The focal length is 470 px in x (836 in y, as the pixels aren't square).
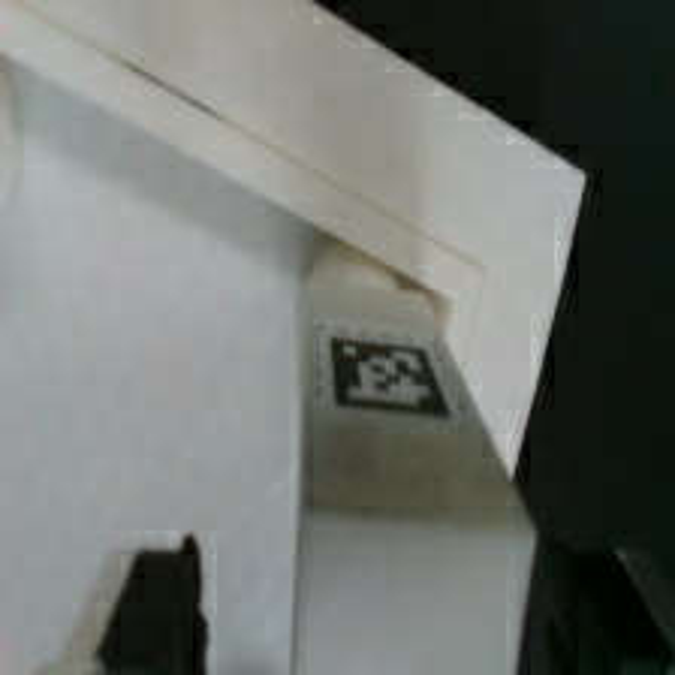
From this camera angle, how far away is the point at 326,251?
14.4cm

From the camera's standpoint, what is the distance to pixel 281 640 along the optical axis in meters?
0.174

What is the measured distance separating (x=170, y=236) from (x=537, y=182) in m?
0.106

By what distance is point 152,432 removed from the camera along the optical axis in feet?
0.512

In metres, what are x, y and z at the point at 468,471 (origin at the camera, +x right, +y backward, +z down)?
(0.019, -0.072, 0.012)

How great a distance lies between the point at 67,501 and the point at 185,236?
0.065 meters

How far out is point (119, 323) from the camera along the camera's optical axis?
0.489 ft

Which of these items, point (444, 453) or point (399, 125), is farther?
point (399, 125)

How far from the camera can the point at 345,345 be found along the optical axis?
0.318 feet

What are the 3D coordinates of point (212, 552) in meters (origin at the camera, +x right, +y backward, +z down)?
(-0.045, -0.166, 0.043)

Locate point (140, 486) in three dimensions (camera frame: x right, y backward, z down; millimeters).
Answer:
(-67, -159, 29)

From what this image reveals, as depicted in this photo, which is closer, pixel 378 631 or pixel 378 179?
pixel 378 631

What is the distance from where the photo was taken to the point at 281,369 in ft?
0.515

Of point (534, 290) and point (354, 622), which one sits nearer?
point (354, 622)

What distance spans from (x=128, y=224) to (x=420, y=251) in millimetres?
87

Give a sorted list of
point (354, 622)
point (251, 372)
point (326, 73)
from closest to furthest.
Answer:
point (354, 622) < point (326, 73) < point (251, 372)

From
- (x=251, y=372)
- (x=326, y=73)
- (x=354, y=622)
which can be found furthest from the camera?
(x=251, y=372)

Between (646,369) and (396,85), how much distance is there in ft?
0.379

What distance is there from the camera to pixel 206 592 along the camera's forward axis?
0.168 meters

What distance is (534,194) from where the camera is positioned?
126mm

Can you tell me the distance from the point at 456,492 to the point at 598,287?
120mm

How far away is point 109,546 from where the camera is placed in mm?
161
